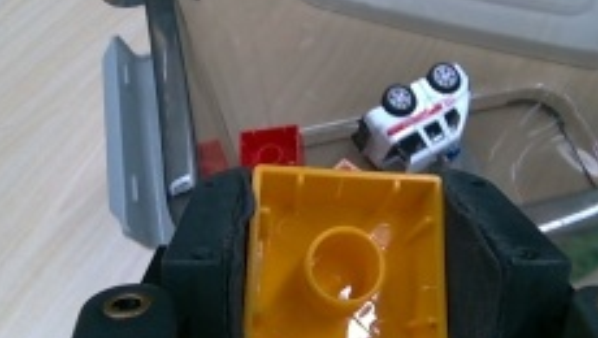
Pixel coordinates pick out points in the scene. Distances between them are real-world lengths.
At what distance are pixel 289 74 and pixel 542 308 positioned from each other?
11.73 inches

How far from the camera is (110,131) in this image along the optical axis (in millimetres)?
198

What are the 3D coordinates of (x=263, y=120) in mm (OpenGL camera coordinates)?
(-21, 28, -338)

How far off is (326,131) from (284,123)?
0.027 meters

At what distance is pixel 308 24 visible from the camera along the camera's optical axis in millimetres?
383

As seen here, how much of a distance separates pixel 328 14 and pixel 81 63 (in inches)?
6.62

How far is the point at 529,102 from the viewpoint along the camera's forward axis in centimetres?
33.5

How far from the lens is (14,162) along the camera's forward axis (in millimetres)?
331

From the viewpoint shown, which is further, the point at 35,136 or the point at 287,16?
the point at 287,16

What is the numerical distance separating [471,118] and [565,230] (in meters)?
0.189

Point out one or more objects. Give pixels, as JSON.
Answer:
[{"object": "orange block", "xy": [347, 269]}]

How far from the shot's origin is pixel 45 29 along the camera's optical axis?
1.294 feet

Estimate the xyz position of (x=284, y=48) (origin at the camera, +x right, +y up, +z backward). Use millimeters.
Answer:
(-10, 79, -371)

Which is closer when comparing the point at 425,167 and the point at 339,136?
the point at 425,167

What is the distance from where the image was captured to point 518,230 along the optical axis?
0.081m

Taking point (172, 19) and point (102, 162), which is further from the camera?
point (102, 162)

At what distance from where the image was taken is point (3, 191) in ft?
1.050

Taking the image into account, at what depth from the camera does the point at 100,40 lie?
1.263ft
